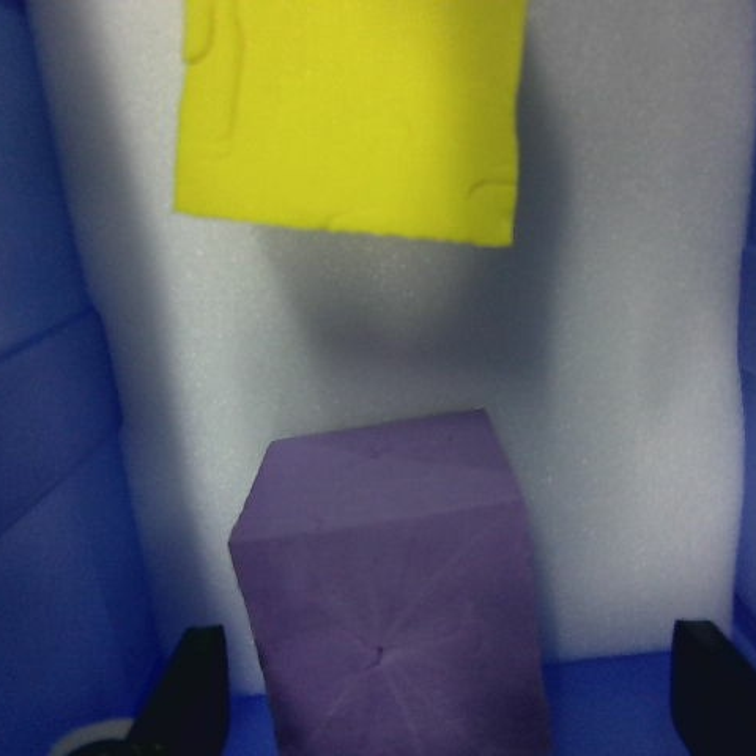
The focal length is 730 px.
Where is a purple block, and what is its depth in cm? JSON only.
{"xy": [380, 542], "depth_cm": 14.3}
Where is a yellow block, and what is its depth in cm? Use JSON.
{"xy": [336, 114], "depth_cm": 12.0}
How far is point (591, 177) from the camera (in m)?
0.181
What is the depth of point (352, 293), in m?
0.188
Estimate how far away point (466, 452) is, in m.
0.169
